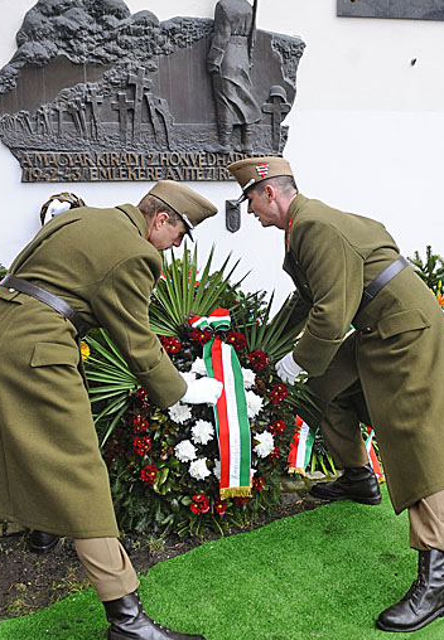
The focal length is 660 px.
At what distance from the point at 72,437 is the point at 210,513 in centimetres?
136

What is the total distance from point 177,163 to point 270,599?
10.9ft

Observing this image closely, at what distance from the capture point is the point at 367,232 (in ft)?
9.60

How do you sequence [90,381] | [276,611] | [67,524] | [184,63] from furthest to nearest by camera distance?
[184,63], [90,381], [276,611], [67,524]

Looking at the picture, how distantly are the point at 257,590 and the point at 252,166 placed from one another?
193 centimetres

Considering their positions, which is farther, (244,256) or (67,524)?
(244,256)

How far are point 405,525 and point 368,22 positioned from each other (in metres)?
4.03

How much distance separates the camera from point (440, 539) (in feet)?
8.84

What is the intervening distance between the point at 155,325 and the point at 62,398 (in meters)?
1.27

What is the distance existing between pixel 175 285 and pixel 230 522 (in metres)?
1.31

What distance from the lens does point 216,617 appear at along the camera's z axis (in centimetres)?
273

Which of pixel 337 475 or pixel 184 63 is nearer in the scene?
pixel 337 475

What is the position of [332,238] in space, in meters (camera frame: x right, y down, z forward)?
(0.46, -0.34, 2.76)

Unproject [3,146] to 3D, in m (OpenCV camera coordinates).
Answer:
(-1.56, -1.24, 4.72)

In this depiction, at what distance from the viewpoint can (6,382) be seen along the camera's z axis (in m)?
2.29

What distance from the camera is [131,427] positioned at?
3318mm

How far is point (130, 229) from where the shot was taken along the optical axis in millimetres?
2519

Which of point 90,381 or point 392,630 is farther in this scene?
point 90,381

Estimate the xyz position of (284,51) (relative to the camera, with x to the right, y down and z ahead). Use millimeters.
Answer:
(486, -2098, 5173)

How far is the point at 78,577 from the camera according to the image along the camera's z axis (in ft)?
10.0

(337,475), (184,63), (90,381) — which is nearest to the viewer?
(90,381)

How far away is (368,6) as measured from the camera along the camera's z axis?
17.6ft

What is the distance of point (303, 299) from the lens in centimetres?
344
